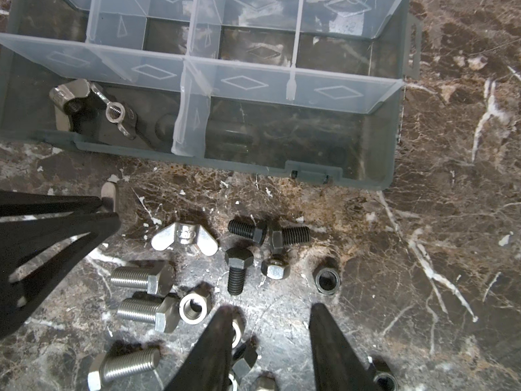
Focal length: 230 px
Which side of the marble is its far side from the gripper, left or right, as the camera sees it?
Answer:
right
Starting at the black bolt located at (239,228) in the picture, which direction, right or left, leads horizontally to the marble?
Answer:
right
